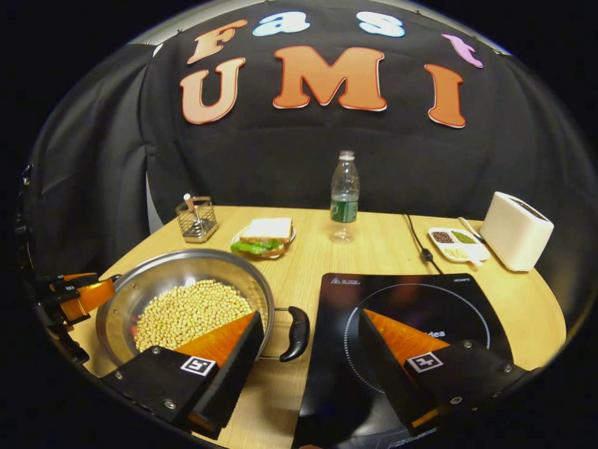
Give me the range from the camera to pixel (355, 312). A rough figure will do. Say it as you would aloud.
Two hundred thirty-nine millimetres.

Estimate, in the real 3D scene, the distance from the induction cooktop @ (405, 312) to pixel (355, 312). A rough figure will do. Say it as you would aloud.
Seventy-three millimetres.

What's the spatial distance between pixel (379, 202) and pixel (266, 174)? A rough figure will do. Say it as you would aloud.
Three hundred ninety-one millimetres.

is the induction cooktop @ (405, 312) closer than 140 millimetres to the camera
No.

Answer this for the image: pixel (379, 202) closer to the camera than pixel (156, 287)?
No.

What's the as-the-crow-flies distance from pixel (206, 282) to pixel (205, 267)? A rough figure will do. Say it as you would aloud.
Thirty-one millimetres.

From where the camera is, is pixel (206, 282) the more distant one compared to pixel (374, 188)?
No.

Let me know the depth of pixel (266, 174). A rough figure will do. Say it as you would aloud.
Six hundred forty-two millimetres.

